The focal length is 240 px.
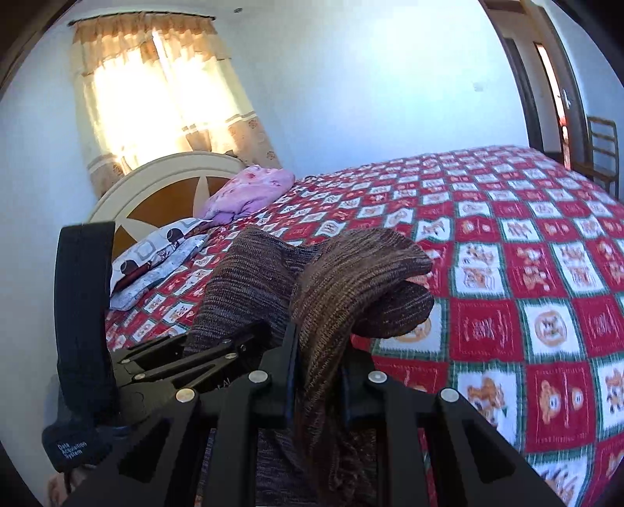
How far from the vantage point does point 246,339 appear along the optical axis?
0.460ft

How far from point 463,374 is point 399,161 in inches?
49.74

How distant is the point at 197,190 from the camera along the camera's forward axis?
4.384 feet

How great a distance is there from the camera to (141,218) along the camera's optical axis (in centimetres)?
101.8

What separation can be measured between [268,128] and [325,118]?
1.864 ft

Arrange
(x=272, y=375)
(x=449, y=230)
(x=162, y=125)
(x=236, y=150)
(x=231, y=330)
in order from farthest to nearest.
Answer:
(x=236, y=150) → (x=162, y=125) → (x=449, y=230) → (x=231, y=330) → (x=272, y=375)

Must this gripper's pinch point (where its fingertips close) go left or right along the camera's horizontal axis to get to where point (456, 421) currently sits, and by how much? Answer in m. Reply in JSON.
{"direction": "right", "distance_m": 0.041}

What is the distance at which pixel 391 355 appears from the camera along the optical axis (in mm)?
243

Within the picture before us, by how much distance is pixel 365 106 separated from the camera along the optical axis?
182.2 centimetres

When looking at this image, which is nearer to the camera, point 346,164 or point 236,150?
point 236,150

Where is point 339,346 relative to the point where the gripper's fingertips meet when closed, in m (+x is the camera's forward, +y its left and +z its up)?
(-0.034, -0.009, 0.004)

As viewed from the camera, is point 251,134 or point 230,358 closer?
point 230,358

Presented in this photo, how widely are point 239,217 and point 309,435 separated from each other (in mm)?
1232

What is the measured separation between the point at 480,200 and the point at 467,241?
0.199 meters

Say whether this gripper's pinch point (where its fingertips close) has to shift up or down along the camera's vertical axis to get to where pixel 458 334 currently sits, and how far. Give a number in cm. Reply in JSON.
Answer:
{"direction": "down", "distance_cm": 3.9}

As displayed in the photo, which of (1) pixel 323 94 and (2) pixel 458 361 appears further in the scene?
(1) pixel 323 94

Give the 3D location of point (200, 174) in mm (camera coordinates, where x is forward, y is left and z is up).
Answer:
(1344, 743, 611)

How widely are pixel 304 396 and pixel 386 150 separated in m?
2.328

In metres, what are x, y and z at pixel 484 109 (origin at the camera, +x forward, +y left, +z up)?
(1.361, -1.504, 1.403)

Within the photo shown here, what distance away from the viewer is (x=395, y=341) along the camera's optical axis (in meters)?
0.258

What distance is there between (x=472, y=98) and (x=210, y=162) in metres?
2.231

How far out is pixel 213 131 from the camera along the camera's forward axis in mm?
1472

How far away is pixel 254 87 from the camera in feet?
6.058

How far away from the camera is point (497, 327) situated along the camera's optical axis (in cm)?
21.1

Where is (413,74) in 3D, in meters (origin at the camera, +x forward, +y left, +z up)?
(1.460, -0.876, 1.709)

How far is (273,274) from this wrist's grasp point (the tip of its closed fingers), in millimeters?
90

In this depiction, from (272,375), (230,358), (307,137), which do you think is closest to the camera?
(272,375)
